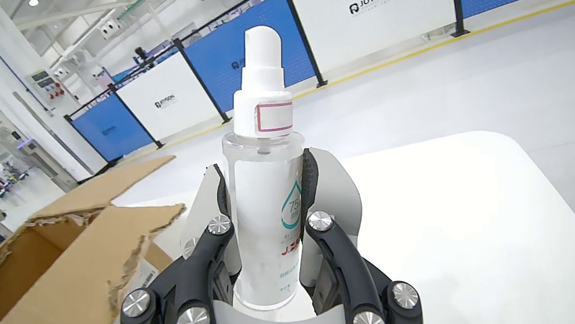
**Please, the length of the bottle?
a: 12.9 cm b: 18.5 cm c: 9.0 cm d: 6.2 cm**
a

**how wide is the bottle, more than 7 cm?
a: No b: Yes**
a

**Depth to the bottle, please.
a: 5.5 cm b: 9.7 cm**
b

